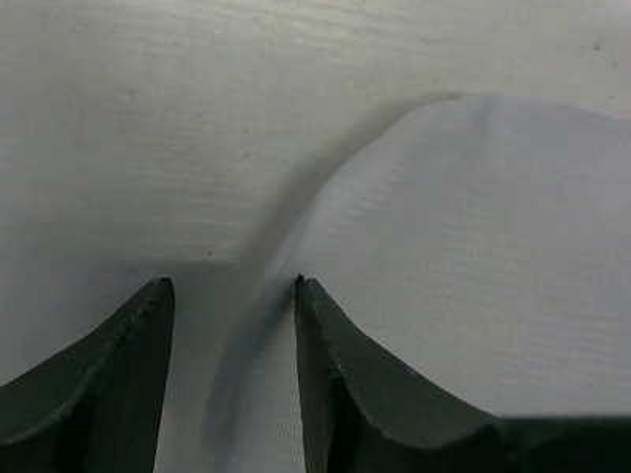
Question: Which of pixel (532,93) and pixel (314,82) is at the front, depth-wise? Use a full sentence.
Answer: Weighing pixel (532,93) against pixel (314,82) for camera distance, the nearer is pixel (314,82).

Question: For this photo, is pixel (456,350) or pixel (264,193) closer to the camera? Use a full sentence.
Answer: Between pixel (456,350) and pixel (264,193), the one closer to the camera is pixel (264,193).

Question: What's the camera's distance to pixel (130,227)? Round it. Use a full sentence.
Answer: The distance between the lens and pixel (130,227) is 14 cm.

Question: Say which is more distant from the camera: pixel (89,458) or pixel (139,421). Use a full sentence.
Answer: Looking at pixel (89,458) and pixel (139,421), the one further back is pixel (139,421).

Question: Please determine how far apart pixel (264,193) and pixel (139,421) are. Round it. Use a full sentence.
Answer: The segment joining pixel (264,193) and pixel (139,421) has a length of 6 cm.

